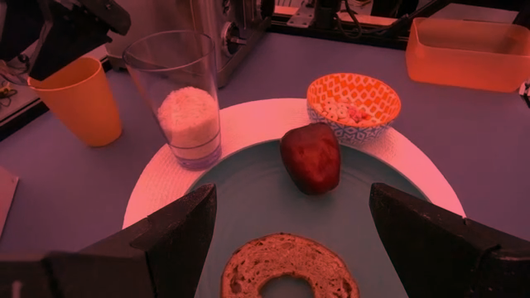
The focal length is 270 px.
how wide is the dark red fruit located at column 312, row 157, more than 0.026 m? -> yes
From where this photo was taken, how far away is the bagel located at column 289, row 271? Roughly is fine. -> 0.22 m
